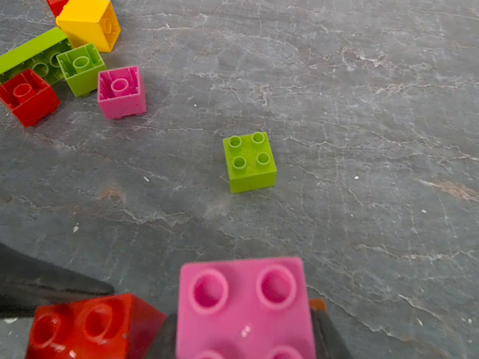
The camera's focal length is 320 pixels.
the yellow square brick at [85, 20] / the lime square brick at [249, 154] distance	19 centimetres
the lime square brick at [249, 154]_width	3 centimetres
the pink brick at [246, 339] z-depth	7 centimetres
